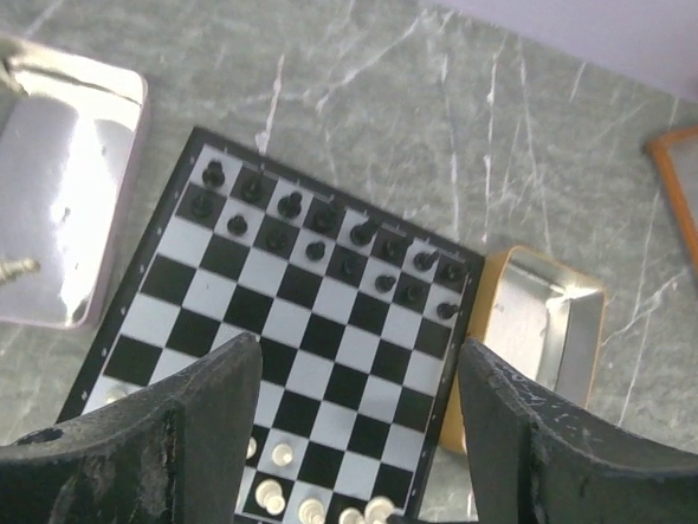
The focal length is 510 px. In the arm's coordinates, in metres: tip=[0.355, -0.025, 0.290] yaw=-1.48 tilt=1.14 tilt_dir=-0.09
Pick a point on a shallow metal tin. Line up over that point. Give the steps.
Shallow metal tin: at (24, 165)
Spot straight below the gripper: (246, 377)
Offset right in the image ≈ -0.172 m
Offset up in the image ≈ 0.150 m
Image right, in the arm's axes = (cos(yaw), sin(yaw)) = (cos(-1.48), sin(-1.48)) = (0.091, -0.996)
Image up, in the arm's axes = (-sin(yaw), cos(yaw)) = (0.996, 0.091)
Move = offset right · image right + offset up · image up = -0.172 · (0.091, -0.996) + 0.150 · (0.996, 0.091) = (0.134, 0.185) m
Target = tip + move = (0.355, -0.025) + (0.134, 0.185) = (0.489, 0.160) m
Distance to move = √(0.134² + 0.185²) = 0.228 m
Already lined up (within 0.02 m)? 0.228 ≥ 0.02, so no
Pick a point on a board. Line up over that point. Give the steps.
Board: at (260, 262)
Spot straight below the gripper: (246, 377)
Offset right in the image ≈ 0.003 m
Offset up in the image ≈ 0.090 m
Image right, in the arm's axes = (cos(yaw), sin(yaw)) = (cos(-1.48), sin(-1.48)) = (0.091, -0.996)
Image up, in the arm's axes = (-sin(yaw), cos(yaw)) = (0.996, 0.091)
Move = offset right · image right + offset up · image up = 0.003 · (0.091, -0.996) + 0.090 · (0.996, 0.091) = (0.090, 0.005) m
Target = tip + move = (0.355, -0.025) + (0.090, 0.005) = (0.445, -0.020) m
Distance to move = √(0.090² + 0.005²) = 0.090 m
Already lined up (within 0.02 m)? 0.090 ≥ 0.02, so no
